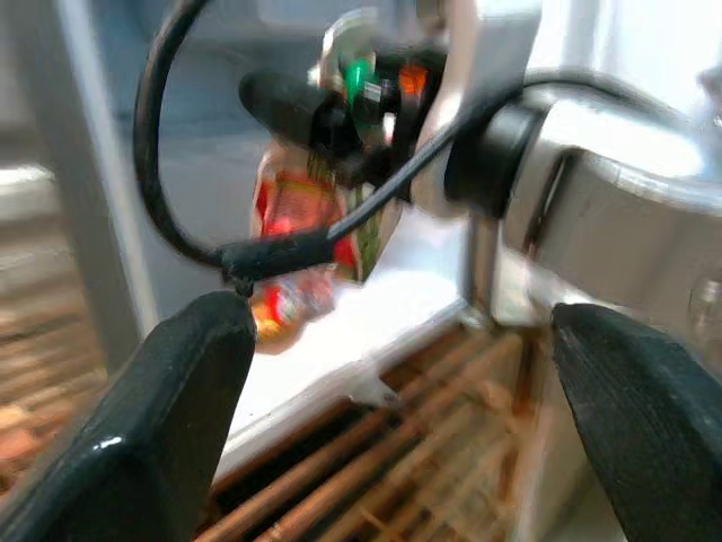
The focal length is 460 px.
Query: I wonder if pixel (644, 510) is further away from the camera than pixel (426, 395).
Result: no
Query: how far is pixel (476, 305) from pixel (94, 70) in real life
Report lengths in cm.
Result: 43.9cm
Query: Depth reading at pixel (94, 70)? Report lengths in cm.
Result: 20.2cm
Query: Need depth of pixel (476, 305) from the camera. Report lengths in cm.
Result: 53.7cm
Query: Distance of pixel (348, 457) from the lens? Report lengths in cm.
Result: 38.1cm
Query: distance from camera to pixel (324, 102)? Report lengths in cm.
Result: 17.1cm
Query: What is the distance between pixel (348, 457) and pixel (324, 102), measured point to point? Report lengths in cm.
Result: 30.4cm
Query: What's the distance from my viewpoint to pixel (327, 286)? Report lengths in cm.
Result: 48.5cm
